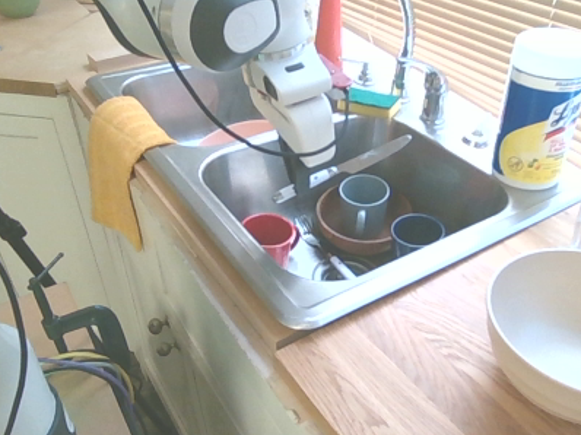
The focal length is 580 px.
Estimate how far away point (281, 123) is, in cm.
70.4
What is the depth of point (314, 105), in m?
0.636
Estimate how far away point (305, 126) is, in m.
0.635
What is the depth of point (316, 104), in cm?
63.7
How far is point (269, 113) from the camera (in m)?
0.739
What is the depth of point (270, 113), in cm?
73.2
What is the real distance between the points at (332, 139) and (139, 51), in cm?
22.5
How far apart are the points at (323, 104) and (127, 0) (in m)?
0.224
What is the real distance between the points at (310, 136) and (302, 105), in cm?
3.4
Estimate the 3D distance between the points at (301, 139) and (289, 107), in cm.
3.7
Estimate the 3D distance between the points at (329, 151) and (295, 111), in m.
0.062
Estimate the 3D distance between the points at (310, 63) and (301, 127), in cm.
7.4
